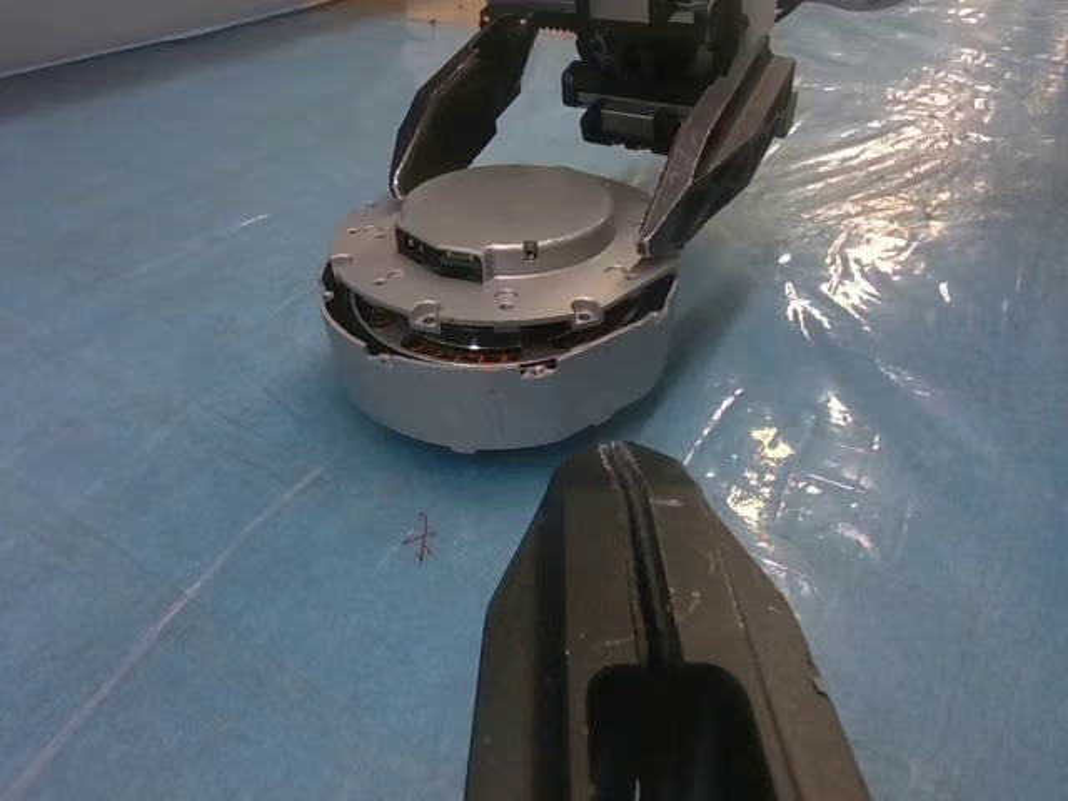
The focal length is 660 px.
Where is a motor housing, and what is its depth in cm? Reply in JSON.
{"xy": [503, 392], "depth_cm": 14.9}
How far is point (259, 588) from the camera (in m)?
0.15
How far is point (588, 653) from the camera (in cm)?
5.9
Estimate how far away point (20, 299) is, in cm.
25.4
